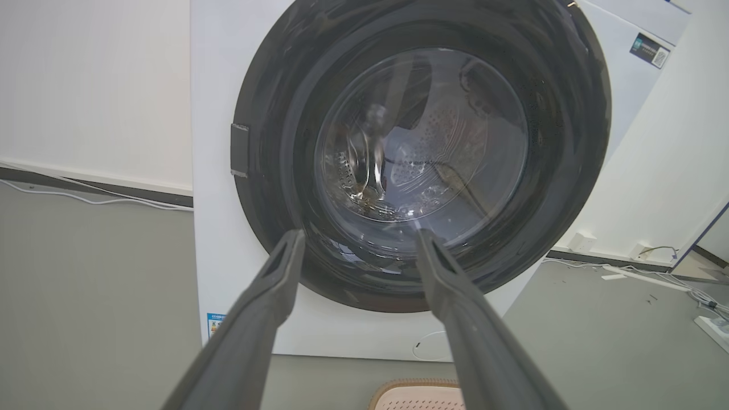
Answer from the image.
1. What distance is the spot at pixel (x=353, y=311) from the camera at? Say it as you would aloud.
fifty-one centimetres
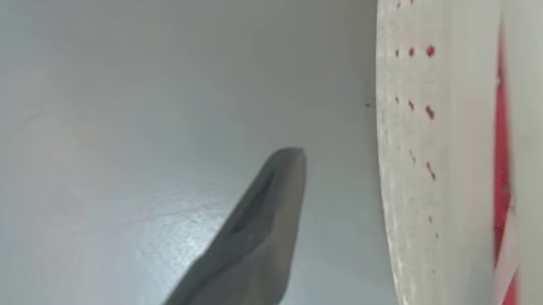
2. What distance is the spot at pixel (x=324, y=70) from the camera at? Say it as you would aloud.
nineteen centimetres
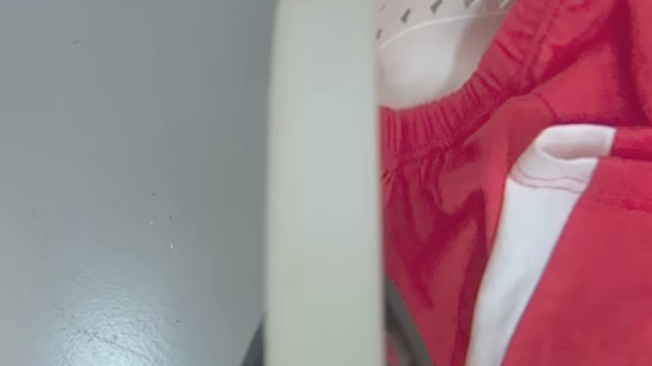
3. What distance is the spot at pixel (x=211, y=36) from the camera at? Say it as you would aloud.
thirty-nine centimetres
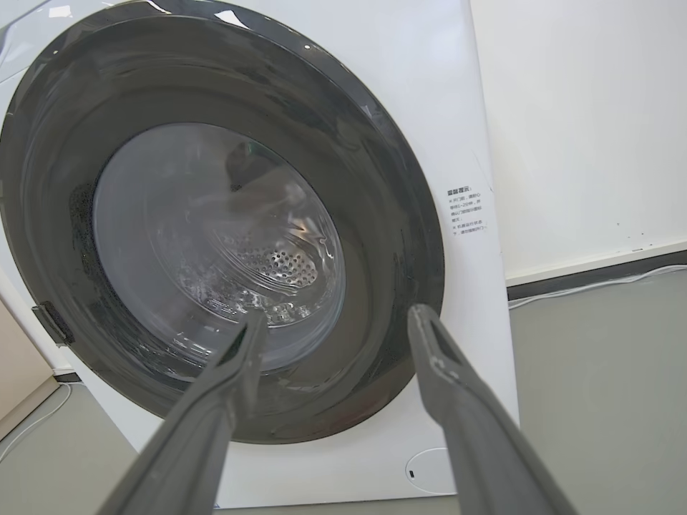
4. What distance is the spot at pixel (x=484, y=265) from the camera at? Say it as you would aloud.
thirty-three centimetres
